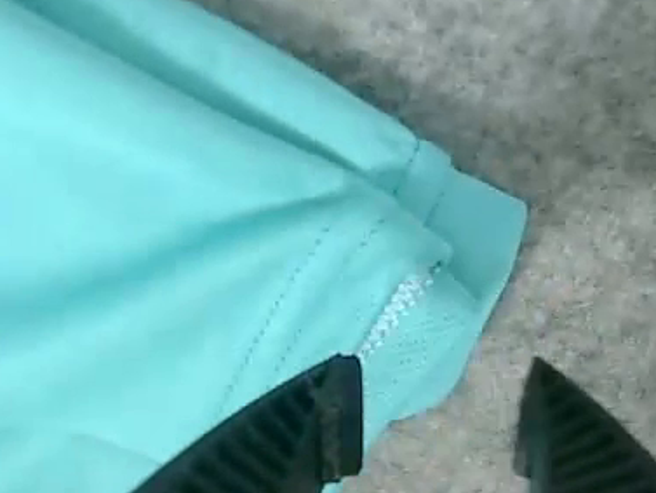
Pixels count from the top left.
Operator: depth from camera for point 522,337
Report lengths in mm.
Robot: 176
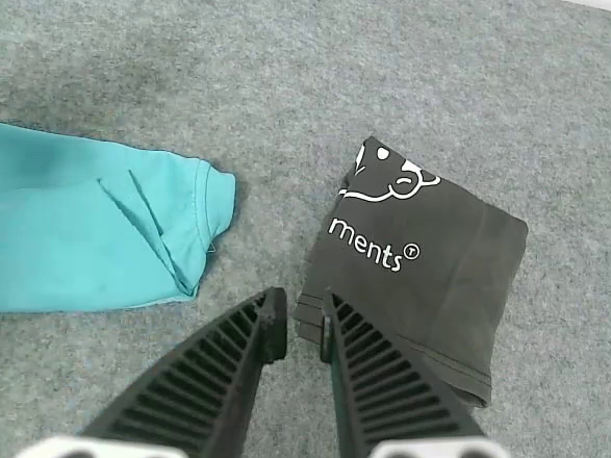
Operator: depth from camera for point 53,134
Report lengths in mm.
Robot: 336
